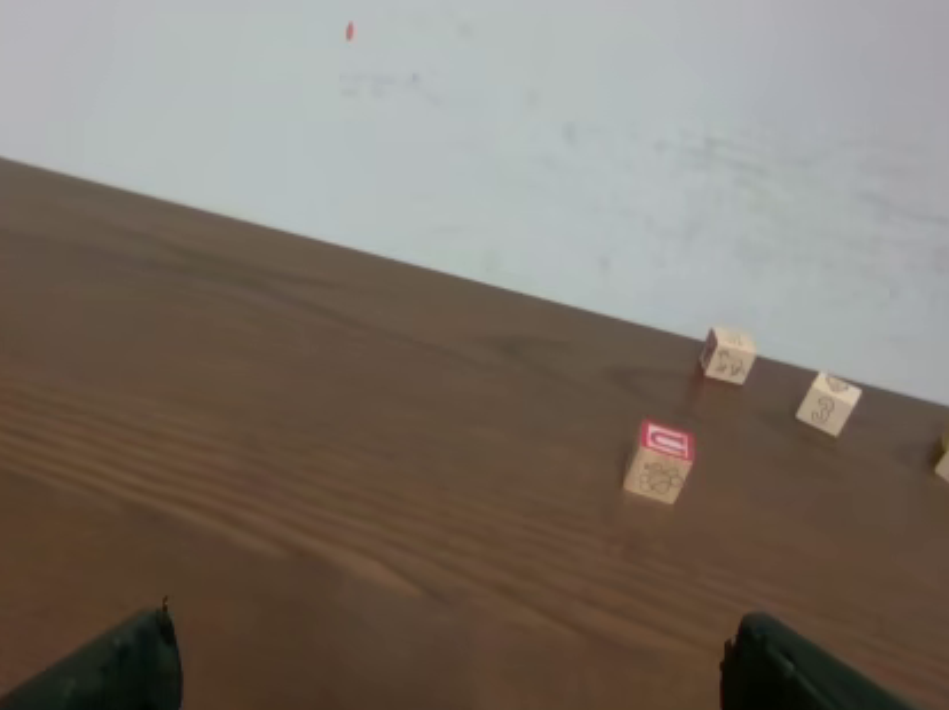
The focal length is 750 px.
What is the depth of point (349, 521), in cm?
35.4
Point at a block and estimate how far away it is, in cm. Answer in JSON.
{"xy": [661, 466], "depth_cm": 40.5}
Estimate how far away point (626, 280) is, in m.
0.599
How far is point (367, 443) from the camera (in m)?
0.407
